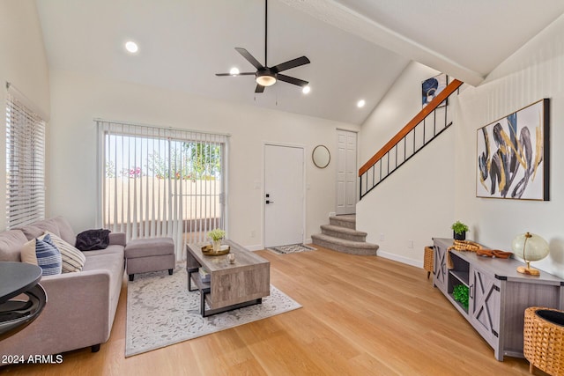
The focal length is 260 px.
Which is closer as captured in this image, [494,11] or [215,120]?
[494,11]

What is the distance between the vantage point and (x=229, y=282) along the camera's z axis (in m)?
2.42

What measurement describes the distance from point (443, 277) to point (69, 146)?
519cm

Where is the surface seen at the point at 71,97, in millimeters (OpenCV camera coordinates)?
(-2990, -1291, 3697)

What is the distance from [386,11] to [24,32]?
3601 mm

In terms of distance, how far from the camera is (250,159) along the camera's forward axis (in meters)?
5.07

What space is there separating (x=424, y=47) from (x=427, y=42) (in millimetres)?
53

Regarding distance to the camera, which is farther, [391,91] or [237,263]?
[391,91]

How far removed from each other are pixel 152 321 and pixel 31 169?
93.3 inches

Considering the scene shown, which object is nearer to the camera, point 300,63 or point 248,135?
point 300,63

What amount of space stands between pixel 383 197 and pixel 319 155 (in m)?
1.83

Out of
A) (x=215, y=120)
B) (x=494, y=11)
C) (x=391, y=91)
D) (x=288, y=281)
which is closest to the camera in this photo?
(x=494, y=11)

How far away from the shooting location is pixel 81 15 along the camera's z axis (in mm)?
3166

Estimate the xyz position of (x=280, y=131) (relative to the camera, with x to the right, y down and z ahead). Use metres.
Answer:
(-0.03, -1.18, 5.43)

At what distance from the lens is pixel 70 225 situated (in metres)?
3.50

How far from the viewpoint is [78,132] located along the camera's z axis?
3.74 metres

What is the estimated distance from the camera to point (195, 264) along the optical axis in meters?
3.23

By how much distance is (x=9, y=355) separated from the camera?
1.72 metres

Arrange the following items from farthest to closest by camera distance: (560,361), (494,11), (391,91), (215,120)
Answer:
(391,91) → (215,120) → (494,11) → (560,361)

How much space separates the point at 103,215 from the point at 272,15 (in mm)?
3751

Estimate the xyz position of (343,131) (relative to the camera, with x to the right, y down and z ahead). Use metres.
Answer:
(1.50, -1.38, 6.37)

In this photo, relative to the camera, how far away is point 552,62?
6.77 ft

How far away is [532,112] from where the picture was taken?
2.20m
